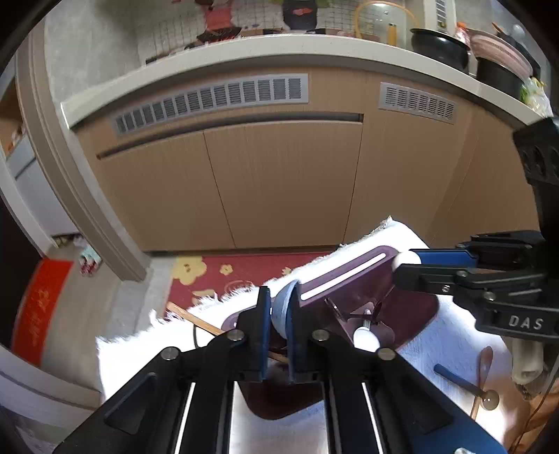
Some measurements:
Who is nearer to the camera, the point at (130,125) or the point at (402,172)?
the point at (130,125)

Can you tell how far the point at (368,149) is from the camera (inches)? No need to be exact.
22 in

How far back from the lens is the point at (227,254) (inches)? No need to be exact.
40 in

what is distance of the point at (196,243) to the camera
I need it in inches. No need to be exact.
35 in

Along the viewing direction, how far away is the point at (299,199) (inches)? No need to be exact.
28 in

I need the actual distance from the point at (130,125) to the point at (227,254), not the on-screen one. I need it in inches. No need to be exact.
28 in

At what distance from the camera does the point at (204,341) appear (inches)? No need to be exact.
10 in

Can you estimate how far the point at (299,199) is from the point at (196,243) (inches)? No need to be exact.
19 in

